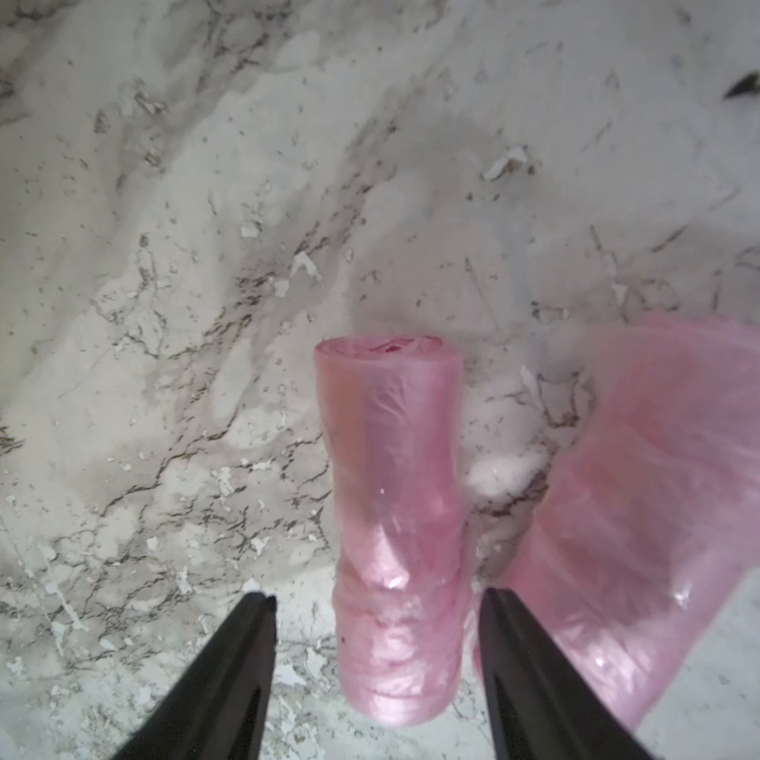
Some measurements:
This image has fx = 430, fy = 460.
Q: With a tolerance of 1.1 inches, is the gripper pointed at the pink roll?
A: yes
Q: How much distance separates the camera from the pink roll? In inches, please.
A: 4.2 inches
